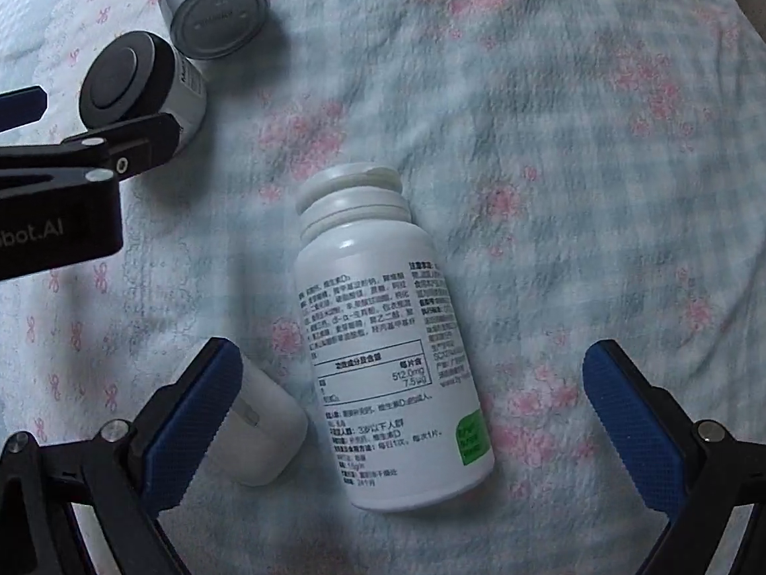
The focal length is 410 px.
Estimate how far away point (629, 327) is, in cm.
14.0
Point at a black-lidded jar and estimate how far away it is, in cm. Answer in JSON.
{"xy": [139, 75], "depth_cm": 13.1}
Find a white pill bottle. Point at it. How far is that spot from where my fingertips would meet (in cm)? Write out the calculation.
Where the fingertips would meet: pixel (412, 340), depth ≈ 12.9 cm
White pill bottle: pixel (396, 386), depth ≈ 10.1 cm
Ahead = object depth - fingertip depth = 10.1 - 12.9 = -2.8 cm
Right of the fingertips ≈ -0.5 cm
Down from the fingertips ≈ 0.5 cm
Straight-line distance = sqrt(ahead^2 + right^2 + down^2) = sqrt((-2.8)^2 + (-0.5)^2 + 0.5^2) = 2.9 cm
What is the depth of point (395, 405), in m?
0.099
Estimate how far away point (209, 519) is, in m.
0.128
